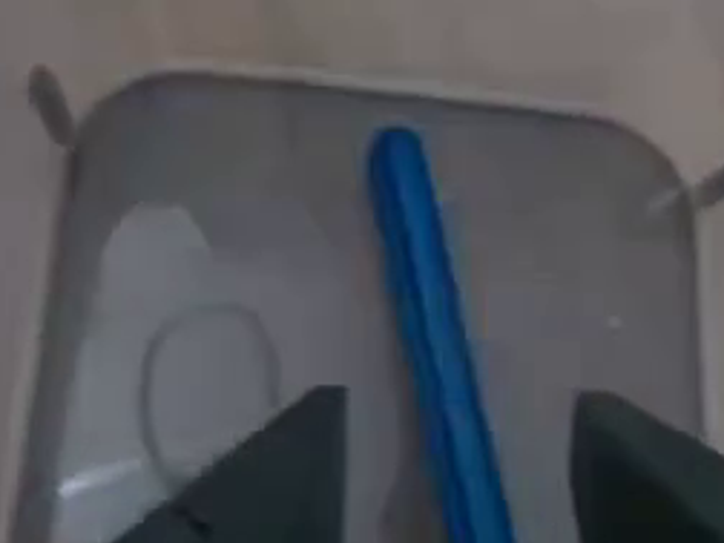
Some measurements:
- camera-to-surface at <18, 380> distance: 15.7 centimetres.
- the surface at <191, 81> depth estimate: 17.5 centimetres.
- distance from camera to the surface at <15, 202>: 14.9 centimetres.
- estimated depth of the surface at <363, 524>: 15.9 centimetres.
